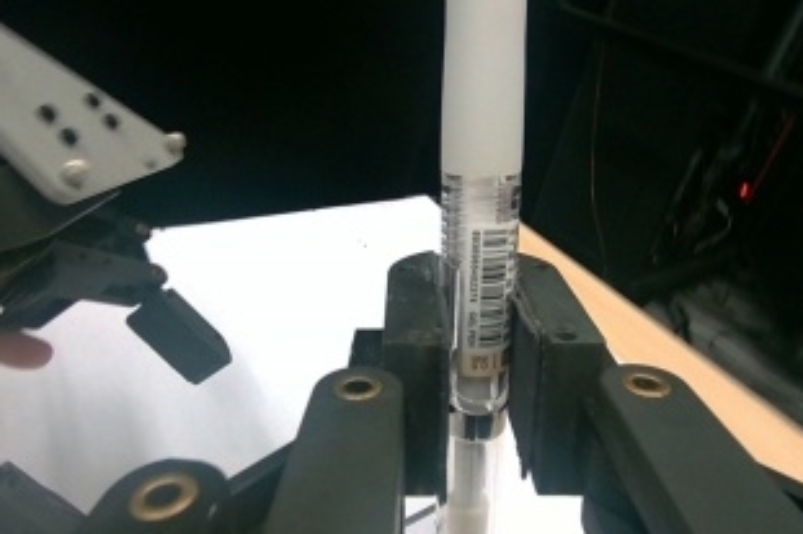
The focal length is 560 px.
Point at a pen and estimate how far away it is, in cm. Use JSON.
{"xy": [486, 192], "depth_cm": 8.7}
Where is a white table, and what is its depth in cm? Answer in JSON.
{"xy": [285, 269], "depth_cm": 41.5}
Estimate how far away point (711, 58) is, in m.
1.200
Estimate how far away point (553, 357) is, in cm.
7.7
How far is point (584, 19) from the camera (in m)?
1.379
